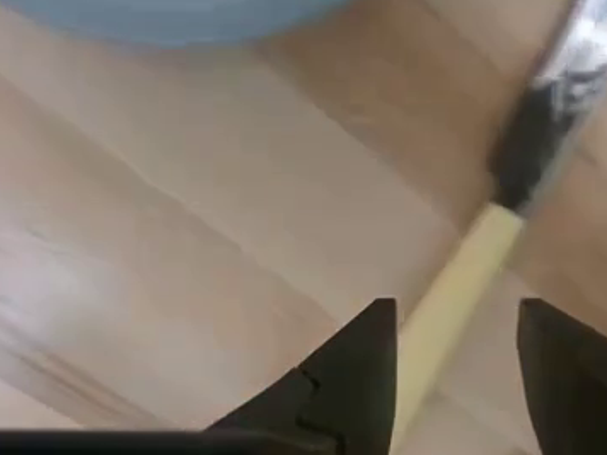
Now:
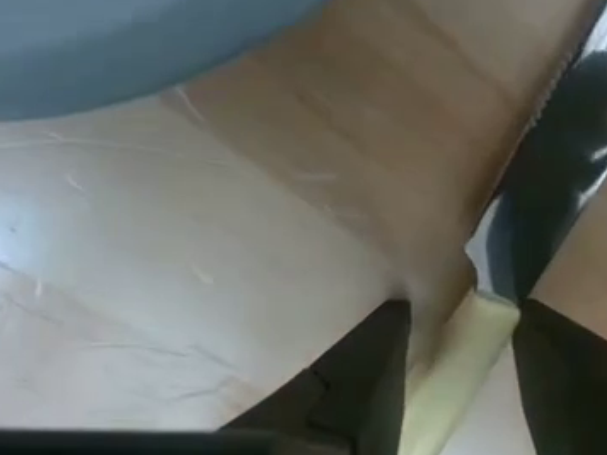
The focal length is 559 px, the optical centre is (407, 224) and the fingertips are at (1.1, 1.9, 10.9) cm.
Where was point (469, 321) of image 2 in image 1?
[481, 228]
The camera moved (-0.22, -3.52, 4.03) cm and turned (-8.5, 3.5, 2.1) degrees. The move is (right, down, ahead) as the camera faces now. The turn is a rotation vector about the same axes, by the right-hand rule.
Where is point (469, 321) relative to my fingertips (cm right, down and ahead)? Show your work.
Match in image 1: (481, 228)
Lens distortion: small
Corrected for the turn = (481, 228) rotated by (8.5, -3.5, -2.1) degrees = (446, 143)
Parallax in y = 143 - 321 = -178 px
Pixels from centre = 143 - 224 = -81 px
Depth = (focal length * move down - pixels from centre * move ahead) / parallax = (559 * (-3.52) - (-81) * 4.03) / (-178) = (-1967.68 - (-326.43)) / (-178) = -1641.25 / (-178) = 9.2 cm
Right of the camera = (x - centre x) * depth / focal length = (469 - 407) * 9.2 / 559 = 1.0 cm
Down from the camera = (y - centre y) * depth / focal length = (321 - 224) * 9.2 / 559 = 1.6 cm
Offset = (right, down, depth) - fingertips = (1.0, 1.6, 9.2) - (1.1, 1.9, 10.9) = (-0.1, -0.3, -1.7) cm
Between the fingers? yes
